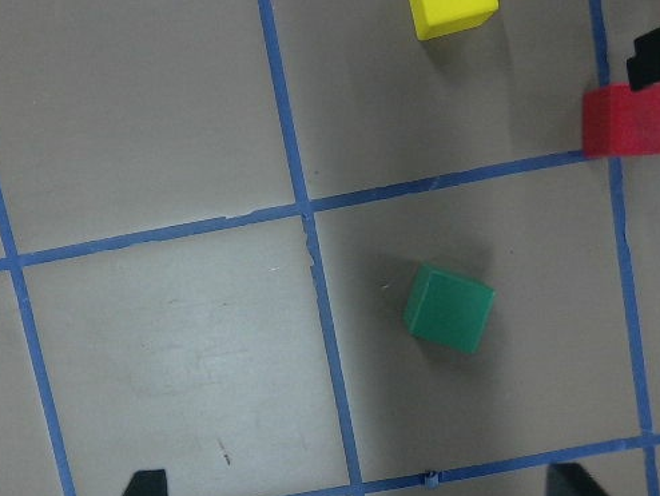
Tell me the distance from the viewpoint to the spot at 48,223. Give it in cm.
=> 48.9cm.
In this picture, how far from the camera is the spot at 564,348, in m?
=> 0.505m.
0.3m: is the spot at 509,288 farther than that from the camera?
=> Yes.
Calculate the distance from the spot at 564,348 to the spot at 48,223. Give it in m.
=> 0.427m.
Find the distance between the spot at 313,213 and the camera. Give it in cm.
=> 49.0cm.
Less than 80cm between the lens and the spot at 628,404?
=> Yes.
